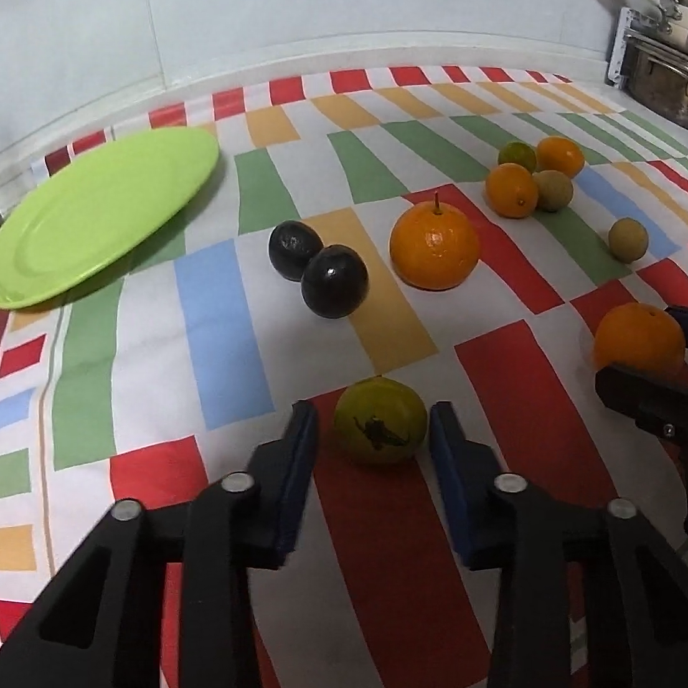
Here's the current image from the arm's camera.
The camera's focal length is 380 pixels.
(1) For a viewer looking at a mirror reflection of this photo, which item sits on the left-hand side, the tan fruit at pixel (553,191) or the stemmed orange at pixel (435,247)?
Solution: the tan fruit
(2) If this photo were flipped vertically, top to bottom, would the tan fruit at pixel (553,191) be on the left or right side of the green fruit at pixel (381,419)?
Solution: right
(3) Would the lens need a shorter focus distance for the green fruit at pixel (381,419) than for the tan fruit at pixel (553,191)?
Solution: yes
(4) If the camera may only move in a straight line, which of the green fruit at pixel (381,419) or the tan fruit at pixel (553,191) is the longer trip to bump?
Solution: the tan fruit
